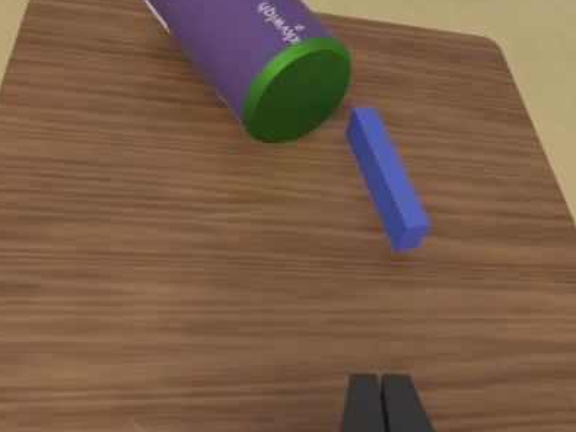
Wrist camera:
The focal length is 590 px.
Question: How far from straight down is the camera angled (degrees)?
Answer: 40°

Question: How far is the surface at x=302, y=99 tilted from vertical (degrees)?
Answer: 0°

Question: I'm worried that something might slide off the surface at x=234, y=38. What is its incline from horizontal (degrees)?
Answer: 51°

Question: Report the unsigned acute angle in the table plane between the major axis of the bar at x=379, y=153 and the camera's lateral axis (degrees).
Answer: 76°

